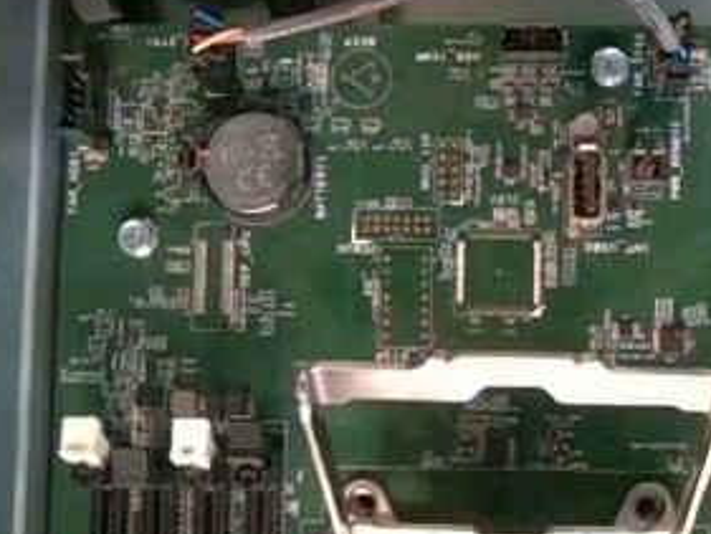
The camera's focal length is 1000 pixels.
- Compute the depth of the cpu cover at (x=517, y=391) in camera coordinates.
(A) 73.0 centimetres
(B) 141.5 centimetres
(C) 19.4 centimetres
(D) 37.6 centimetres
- (C) 19.4 centimetres
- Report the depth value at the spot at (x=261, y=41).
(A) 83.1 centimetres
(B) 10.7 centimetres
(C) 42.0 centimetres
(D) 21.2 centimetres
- (D) 21.2 centimetres
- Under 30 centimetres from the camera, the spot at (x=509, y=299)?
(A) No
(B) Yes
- (B) Yes
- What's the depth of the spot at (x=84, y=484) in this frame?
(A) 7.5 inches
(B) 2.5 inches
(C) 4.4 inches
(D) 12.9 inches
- (A) 7.5 inches
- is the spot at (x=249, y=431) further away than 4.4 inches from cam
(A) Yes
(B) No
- (A) Yes
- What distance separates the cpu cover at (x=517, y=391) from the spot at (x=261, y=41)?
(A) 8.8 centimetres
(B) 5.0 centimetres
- (A) 8.8 centimetres
